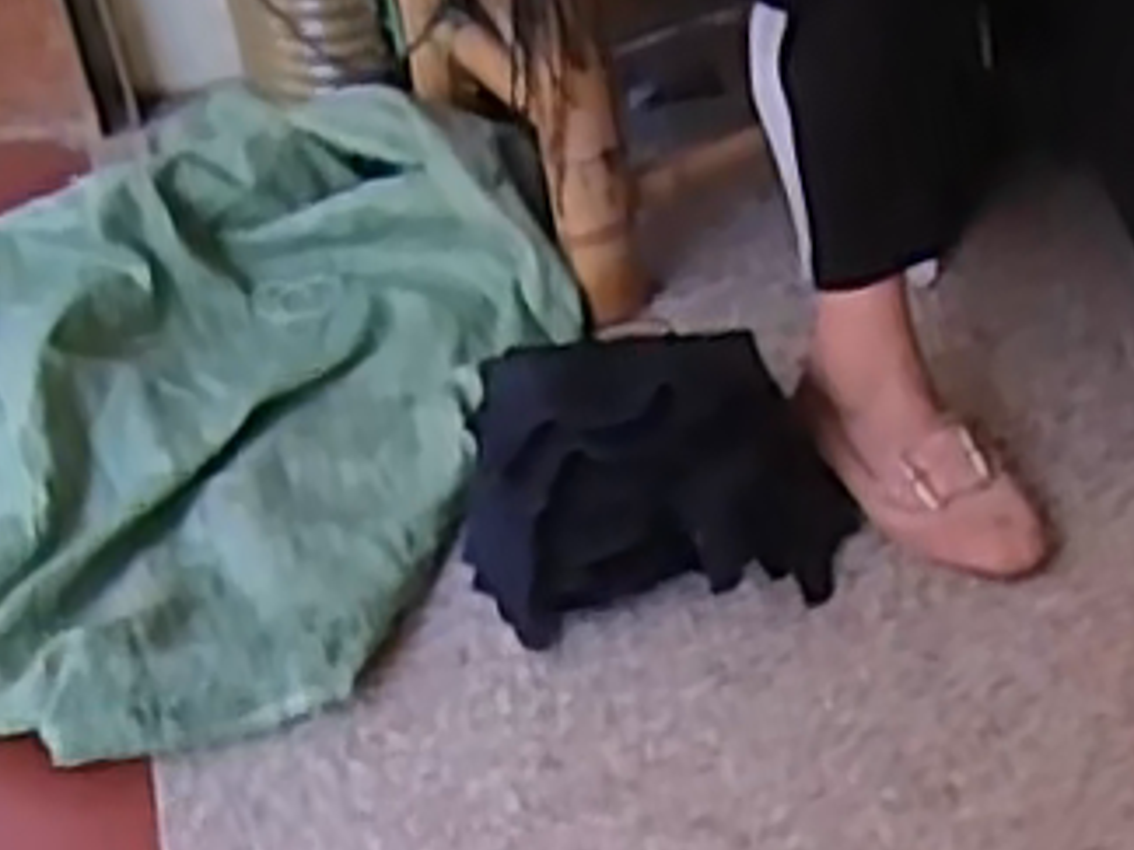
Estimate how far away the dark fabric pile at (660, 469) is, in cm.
132.6
